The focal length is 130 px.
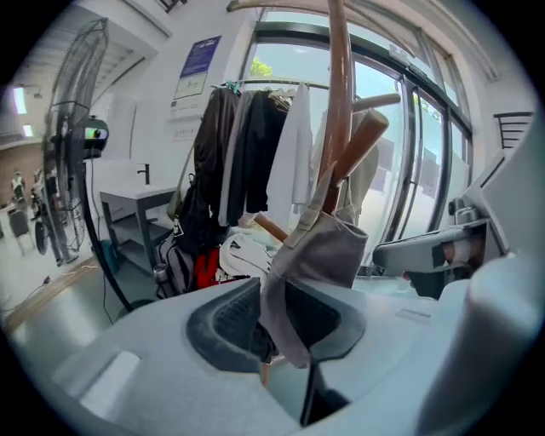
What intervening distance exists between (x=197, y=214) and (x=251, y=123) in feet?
1.713

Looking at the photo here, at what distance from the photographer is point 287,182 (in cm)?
50.8

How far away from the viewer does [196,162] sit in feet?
1.684

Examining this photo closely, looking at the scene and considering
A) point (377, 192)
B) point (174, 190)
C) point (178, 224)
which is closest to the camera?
point (178, 224)

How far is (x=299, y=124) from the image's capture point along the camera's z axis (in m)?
0.448

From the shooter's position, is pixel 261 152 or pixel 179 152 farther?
pixel 179 152

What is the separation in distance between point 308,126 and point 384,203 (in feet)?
3.814

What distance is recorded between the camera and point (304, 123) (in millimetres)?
455

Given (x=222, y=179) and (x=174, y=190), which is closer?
(x=222, y=179)

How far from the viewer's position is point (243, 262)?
739mm

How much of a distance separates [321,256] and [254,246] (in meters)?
0.811

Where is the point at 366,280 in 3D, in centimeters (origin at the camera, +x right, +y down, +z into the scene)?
(100.8, 68.1, 111.6)

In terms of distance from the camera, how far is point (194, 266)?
0.801 meters

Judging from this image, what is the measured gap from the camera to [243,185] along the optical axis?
0.570 m

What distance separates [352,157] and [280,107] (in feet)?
2.132

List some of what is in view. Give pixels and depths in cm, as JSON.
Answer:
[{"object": "cap", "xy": [321, 254], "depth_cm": 10.7}]

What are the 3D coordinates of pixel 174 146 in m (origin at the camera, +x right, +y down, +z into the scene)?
(-0.756, -0.546, 0.776)

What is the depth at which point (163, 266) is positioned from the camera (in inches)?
25.17
